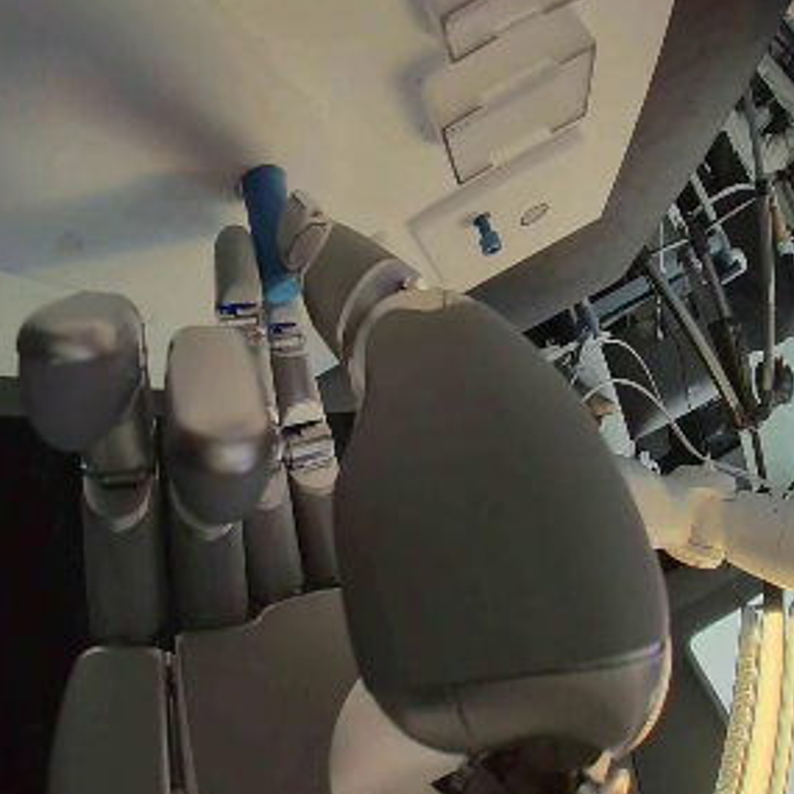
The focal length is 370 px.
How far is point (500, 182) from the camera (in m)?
0.192
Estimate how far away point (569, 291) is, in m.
0.549
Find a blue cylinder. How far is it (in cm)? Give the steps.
Position in the image: (263, 188)
Edges: (260, 165), (287, 302)
Span in pixels = √((287 − 260)² + (302 − 165)²) = 140 px
Real span ≈ 4.5 cm
Distance = focal length × real span / span in pixels = 370 × 4.5 / 140 = 11.9 cm
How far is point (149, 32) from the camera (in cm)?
7.4
